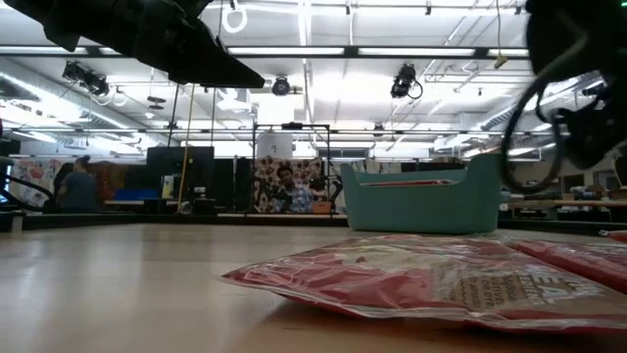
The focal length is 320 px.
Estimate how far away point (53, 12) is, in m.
0.313
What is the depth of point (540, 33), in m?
0.245
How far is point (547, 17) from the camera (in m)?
0.241
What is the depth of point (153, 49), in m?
0.258
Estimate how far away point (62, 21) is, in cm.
31.8
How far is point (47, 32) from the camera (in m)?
0.315
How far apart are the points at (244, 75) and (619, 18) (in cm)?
30.3
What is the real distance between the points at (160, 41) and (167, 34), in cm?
0.9
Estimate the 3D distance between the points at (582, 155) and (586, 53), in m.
0.094
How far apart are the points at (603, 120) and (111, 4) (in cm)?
44.8
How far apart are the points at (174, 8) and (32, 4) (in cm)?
18.8
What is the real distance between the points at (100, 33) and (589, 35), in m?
0.418
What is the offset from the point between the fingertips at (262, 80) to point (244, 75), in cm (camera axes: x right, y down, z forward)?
-1.5, 0.1, -2.1
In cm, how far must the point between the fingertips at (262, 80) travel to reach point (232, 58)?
4.1
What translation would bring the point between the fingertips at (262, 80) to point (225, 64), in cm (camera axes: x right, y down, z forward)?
-3.3, -0.9, -2.8
